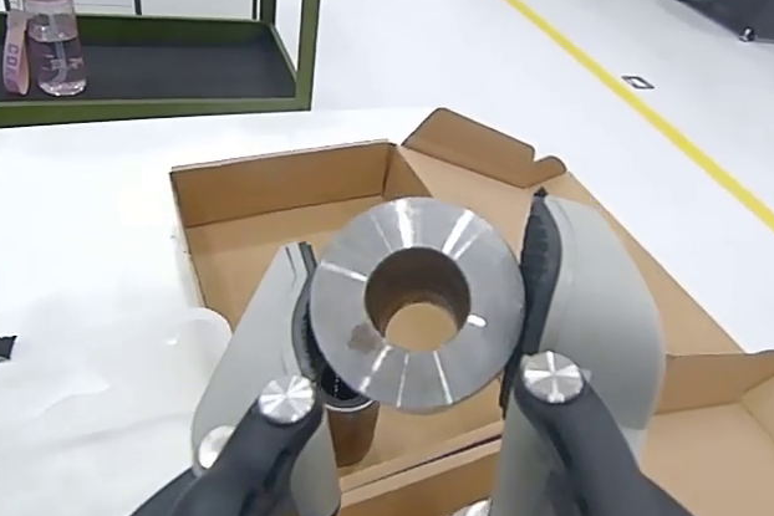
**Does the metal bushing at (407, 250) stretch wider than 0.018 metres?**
Yes

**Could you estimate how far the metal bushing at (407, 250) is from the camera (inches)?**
4.4 inches

